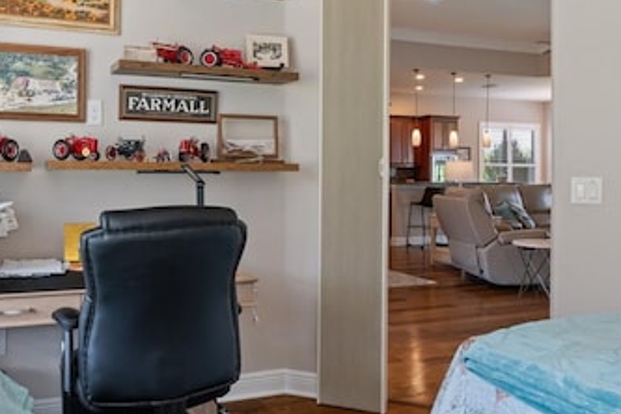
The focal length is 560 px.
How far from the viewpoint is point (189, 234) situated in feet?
5.18

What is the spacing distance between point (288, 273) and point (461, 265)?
13.1ft

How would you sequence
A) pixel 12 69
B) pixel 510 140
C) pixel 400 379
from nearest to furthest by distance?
1. pixel 12 69
2. pixel 400 379
3. pixel 510 140

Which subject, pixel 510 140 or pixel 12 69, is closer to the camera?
pixel 12 69

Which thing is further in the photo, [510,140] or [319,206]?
[510,140]

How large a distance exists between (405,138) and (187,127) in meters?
8.48

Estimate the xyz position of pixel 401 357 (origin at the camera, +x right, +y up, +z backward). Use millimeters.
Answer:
(558, -945, -3694)

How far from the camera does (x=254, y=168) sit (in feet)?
8.80

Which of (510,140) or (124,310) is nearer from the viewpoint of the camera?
(124,310)

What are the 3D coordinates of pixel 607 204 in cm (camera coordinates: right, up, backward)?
(125, 2, -256)

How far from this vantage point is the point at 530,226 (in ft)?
21.4

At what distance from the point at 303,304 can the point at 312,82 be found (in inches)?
45.9

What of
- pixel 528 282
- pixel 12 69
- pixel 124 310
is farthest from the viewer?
pixel 528 282

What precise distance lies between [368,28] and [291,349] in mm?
1694

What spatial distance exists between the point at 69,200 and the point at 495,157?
10.5 m

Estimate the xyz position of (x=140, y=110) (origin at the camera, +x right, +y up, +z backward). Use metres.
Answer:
(-0.83, 0.47, -2.61)

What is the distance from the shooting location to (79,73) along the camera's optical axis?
2.46 meters

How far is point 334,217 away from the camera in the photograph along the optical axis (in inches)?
112

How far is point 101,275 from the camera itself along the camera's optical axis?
1502mm

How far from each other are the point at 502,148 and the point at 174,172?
10.4m

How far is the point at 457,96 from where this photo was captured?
11.0 m

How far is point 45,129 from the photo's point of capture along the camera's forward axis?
2.42m

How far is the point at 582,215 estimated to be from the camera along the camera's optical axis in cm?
259
